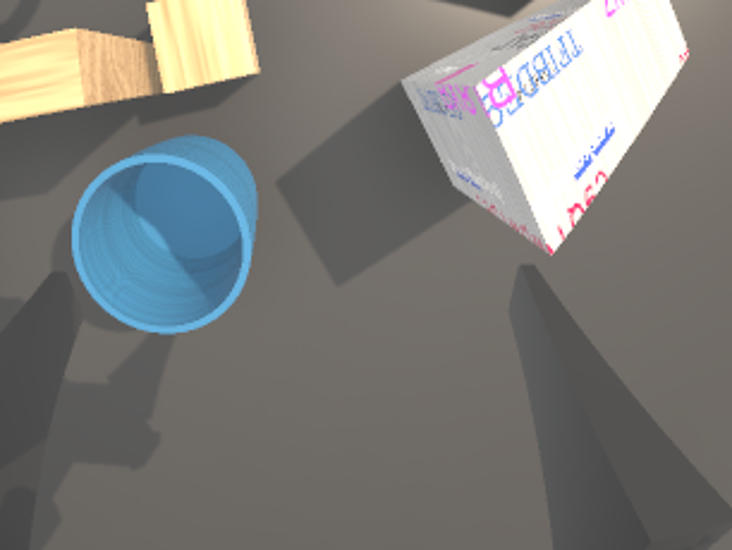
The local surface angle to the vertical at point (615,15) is 55 deg.
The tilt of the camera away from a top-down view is 21 deg.
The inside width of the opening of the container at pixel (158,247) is 6 centimetres.
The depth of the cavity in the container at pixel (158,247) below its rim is 7 centimetres.
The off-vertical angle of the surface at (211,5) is 90 deg.
